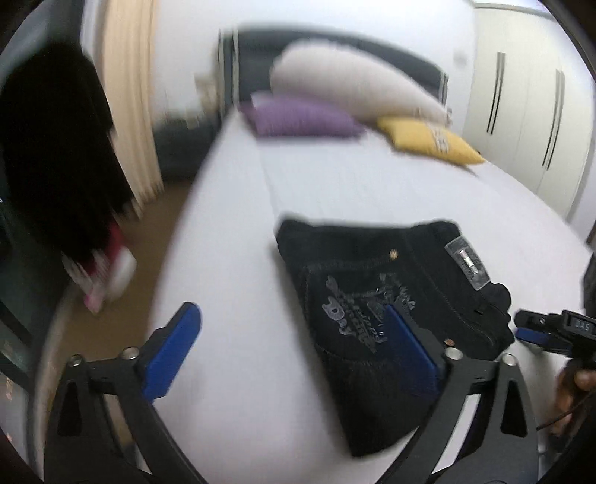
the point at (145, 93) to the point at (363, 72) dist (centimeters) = 145.0
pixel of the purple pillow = (302, 119)
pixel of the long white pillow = (350, 88)
